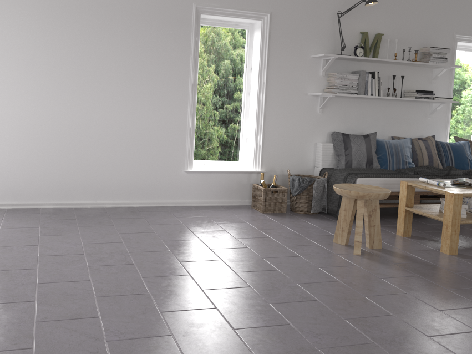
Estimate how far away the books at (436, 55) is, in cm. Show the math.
Endpoints: (422, 55), (446, 55)
True size: about 28.2 cm
Apparent size = 446 - 422 = 24 px
Focal length: about 490 px
Depth = focal length * true size / apparent size = 490 * 28.2 / 24 = 575.8 cm
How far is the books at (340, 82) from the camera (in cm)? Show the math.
Endpoints: (327, 81), (358, 81)
True size: about 34.4 cm
Apparent size = 358 - 327 = 31 px
Depth = focal length * true size / apparent size = 490 * 34.4 / 31 = 543.7 cm
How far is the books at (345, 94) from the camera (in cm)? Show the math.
Endpoints: (330, 93), (357, 93)
True size: about 30.2 cm
Apparent size = 357 - 330 = 27 px
Depth = focal length * true size / apparent size = 490 * 30.2 / 27 = 548.1 cm
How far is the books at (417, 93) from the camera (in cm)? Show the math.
Endpoints: (403, 92), (433, 93)
True size: about 35.2 cm
Apparent size = sqrt((433 - 403)^2 + (93 - 92)^2) = 30 px
Depth = focal length * true size / apparent size = 490 * 35.2 / 30 = 574.9 cm
